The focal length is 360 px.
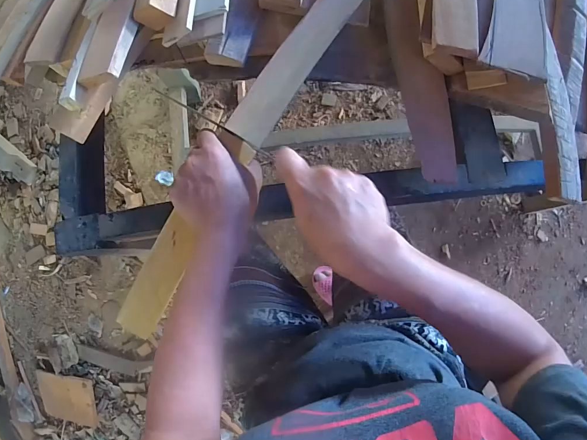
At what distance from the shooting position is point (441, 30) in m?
0.306

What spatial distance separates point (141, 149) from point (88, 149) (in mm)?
688

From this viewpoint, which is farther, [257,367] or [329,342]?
[257,367]

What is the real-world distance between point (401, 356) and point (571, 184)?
0.275 m

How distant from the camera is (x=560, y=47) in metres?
0.375

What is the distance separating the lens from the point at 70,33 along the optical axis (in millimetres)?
377

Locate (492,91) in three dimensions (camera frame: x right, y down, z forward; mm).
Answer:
(214, -143, 329)

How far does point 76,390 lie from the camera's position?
1038 millimetres

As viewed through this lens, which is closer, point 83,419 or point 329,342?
point 329,342

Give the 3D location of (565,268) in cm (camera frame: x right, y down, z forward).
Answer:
(96.8, 14.7, 99.6)

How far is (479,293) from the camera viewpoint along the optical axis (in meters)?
0.268

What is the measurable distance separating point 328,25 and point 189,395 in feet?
1.348

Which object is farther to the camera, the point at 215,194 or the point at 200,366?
the point at 215,194

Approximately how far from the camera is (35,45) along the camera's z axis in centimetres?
35.6

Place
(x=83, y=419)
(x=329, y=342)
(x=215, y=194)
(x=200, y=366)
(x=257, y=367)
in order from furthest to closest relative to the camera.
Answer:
1. (x=83, y=419)
2. (x=257, y=367)
3. (x=329, y=342)
4. (x=215, y=194)
5. (x=200, y=366)

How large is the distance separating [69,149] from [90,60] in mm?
152

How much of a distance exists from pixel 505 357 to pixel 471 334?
4.7 centimetres

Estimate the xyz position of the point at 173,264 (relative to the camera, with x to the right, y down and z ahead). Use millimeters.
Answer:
(-130, 47, 374)

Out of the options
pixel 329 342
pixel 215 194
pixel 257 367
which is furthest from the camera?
pixel 257 367

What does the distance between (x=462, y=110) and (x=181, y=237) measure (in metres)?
0.374

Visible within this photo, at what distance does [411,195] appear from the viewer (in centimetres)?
40.1

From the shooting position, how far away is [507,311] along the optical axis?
264 millimetres

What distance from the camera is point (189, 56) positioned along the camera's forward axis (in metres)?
0.405
